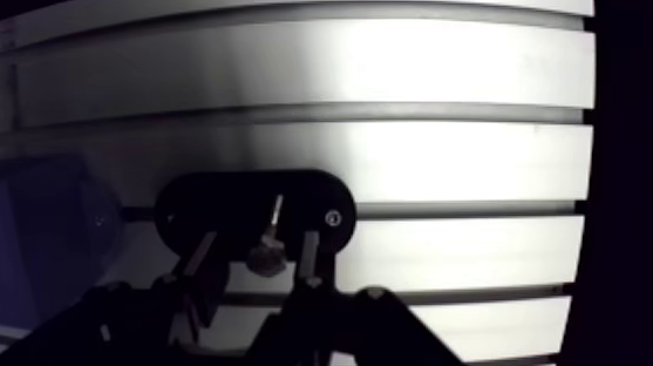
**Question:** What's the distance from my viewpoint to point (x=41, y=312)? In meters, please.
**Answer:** About 0.176 m

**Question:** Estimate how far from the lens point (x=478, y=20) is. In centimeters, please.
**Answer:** About 20.2 cm

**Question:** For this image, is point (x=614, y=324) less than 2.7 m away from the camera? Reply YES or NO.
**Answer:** YES

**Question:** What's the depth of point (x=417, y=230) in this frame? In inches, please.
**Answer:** About 8.9 in

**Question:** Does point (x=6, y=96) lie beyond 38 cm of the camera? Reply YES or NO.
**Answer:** NO

